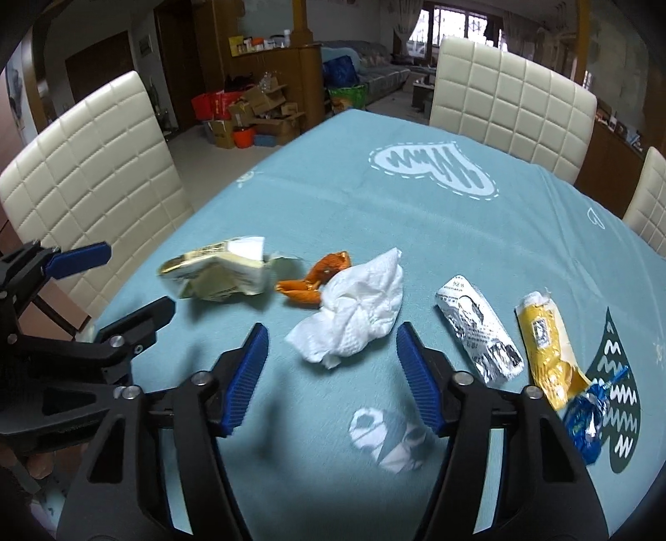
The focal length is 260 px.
### After releasing the tissue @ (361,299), which way in the camera image should the wrist move to get to the silver wrapper @ (491,350), left or right?
right

### In pixel coordinates, is x of the silver wrapper @ (491,350) minus x of the tissue positive or negative?
positive

